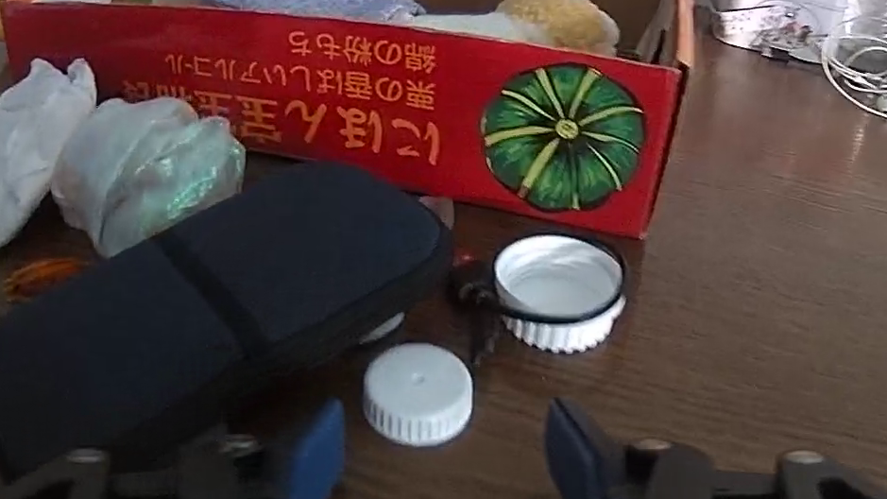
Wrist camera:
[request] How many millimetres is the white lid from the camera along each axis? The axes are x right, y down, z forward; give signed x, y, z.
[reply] [35, 13, 217]
